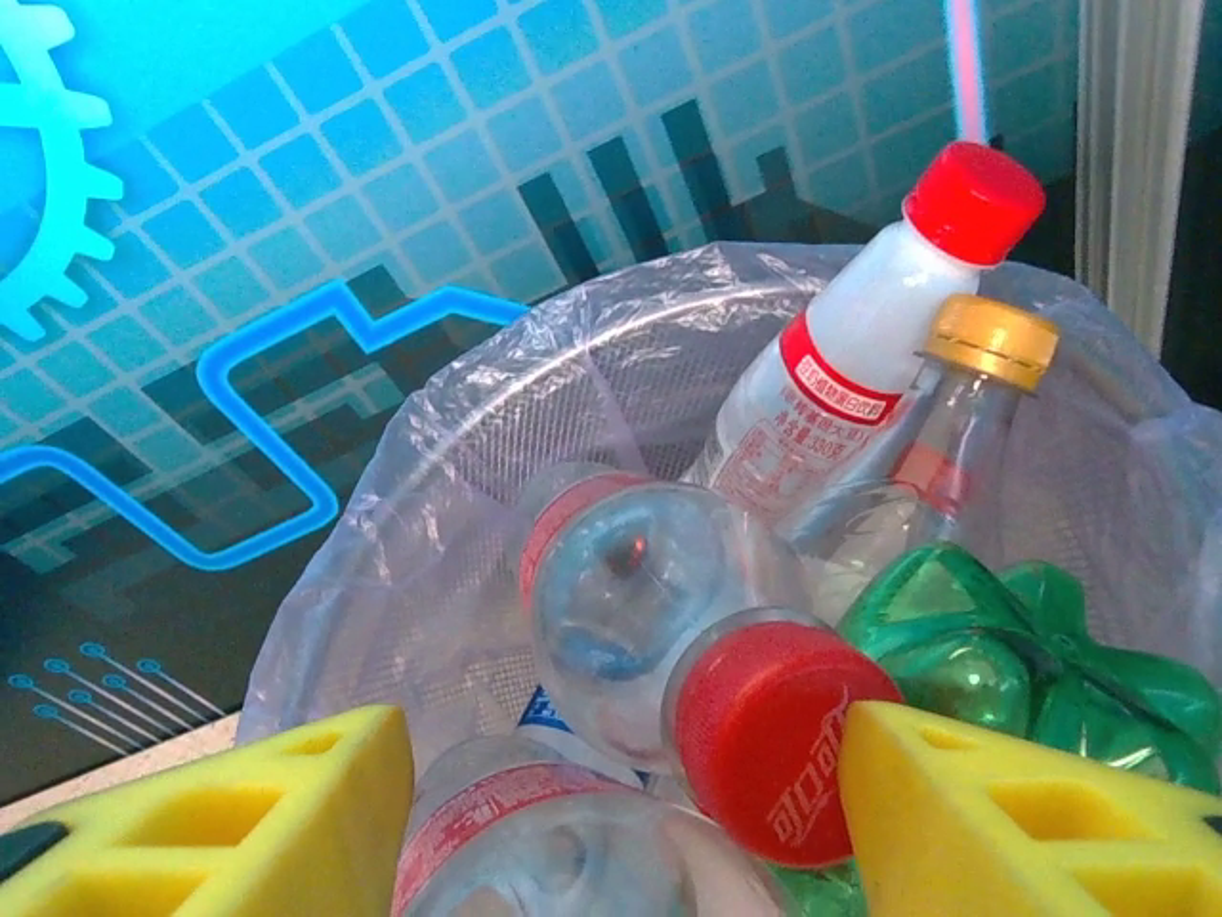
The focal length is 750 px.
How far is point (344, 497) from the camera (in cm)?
52.9
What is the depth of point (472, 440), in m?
0.278
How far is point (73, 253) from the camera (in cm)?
39.7
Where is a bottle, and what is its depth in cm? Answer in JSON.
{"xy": [884, 300], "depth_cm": 21.3}
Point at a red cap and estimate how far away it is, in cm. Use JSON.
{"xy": [974, 201], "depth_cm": 19.3}
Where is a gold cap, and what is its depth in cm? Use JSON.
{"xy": [986, 335], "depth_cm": 18.6}
